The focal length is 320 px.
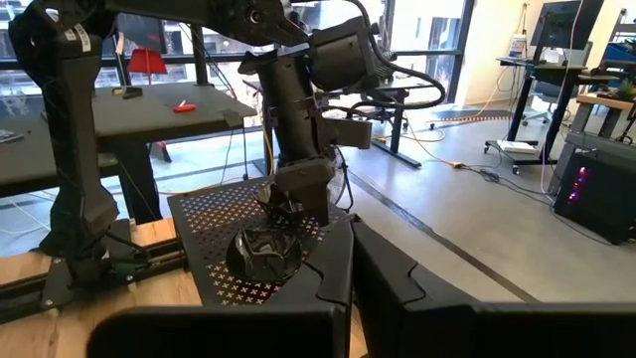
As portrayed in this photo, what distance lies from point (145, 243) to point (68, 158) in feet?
0.839

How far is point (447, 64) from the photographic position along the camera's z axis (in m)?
4.952

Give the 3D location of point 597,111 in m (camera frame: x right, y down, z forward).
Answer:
(2.072, -0.515, 2.422)

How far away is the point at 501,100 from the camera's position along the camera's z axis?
5016 mm

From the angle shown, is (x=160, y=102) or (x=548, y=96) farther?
(x=548, y=96)

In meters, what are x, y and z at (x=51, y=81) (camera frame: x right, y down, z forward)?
(-0.311, -0.112, 0.364)

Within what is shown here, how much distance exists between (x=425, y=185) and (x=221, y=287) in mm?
2660

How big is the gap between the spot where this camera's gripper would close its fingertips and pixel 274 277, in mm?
251

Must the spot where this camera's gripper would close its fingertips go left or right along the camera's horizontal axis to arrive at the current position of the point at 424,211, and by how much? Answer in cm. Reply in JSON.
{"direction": "right", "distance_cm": 74.7}

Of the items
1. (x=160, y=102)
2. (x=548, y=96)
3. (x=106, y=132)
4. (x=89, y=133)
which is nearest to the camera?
(x=89, y=133)

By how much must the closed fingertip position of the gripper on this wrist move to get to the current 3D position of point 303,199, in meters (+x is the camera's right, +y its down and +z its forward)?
(-0.034, 0.004, 0.265)

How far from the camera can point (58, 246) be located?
47.1 cm

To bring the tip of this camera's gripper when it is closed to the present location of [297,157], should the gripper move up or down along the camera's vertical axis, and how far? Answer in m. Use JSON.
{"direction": "up", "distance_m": 0.043}

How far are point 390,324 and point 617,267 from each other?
8.559 ft

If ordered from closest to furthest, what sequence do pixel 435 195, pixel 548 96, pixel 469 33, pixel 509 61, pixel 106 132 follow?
pixel 106 132
pixel 435 195
pixel 509 61
pixel 548 96
pixel 469 33

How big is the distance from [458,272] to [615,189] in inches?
50.79

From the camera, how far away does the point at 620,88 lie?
233.2 centimetres

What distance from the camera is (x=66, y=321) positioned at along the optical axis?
18.71 inches

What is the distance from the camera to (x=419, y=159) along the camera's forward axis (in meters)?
3.301

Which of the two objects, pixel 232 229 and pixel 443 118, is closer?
pixel 232 229

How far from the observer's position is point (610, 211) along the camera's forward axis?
7.106 feet

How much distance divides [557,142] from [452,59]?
2.297 metres

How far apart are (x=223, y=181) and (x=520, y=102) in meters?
2.996

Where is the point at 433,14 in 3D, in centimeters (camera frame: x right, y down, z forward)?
(155.0, -233.7, 453.5)

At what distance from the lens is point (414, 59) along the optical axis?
4717 millimetres

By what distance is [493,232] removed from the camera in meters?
2.215

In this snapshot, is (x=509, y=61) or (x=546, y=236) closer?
(x=546, y=236)
